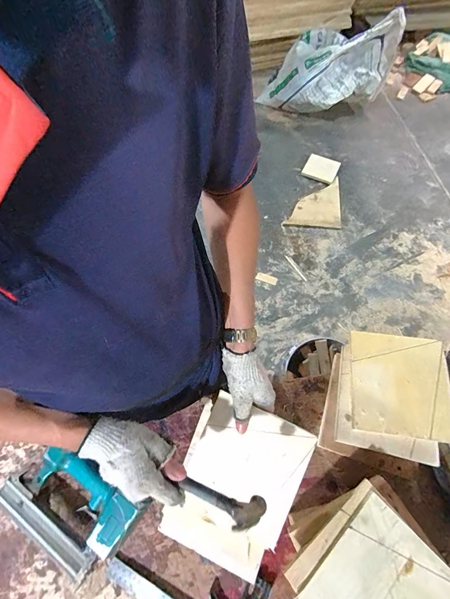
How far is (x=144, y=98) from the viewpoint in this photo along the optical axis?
201 mm

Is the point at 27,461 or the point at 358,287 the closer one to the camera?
the point at 27,461

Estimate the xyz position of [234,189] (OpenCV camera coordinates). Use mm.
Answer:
(13, -149, 403)

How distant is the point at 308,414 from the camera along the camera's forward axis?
0.573 m

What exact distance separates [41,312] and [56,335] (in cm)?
3.0

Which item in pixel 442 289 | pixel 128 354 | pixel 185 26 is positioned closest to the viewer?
pixel 185 26

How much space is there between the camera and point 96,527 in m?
0.460

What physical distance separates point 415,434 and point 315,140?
1.877 metres

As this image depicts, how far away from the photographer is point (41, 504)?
50.5 centimetres

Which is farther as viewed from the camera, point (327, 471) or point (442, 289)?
point (442, 289)

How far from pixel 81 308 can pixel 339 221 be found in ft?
5.370

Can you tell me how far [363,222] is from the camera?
5.340 feet

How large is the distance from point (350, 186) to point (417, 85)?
1131mm

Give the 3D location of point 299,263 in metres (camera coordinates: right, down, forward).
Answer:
(0.393, -0.192, 1.571)

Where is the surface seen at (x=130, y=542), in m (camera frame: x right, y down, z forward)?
(-0.157, 0.404, 0.493)

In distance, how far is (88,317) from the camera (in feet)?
0.875

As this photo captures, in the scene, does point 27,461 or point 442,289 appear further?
point 442,289

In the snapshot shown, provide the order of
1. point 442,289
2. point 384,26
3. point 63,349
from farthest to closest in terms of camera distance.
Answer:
point 384,26 → point 442,289 → point 63,349

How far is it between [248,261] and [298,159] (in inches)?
65.64

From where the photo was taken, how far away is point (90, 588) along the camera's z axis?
47.1cm

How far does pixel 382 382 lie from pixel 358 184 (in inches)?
60.22

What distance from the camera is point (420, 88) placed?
82.25 inches

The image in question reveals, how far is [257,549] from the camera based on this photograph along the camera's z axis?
46.3 centimetres
